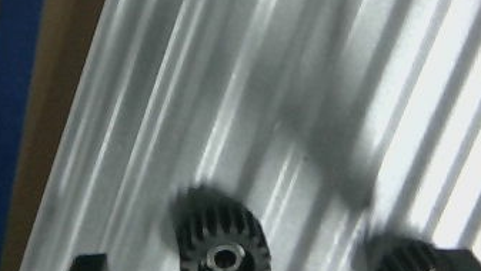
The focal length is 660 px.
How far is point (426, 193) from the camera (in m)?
0.169
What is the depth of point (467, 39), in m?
0.161
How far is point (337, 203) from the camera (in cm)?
16.7
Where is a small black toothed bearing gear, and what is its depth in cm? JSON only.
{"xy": [223, 246], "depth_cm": 15.7}
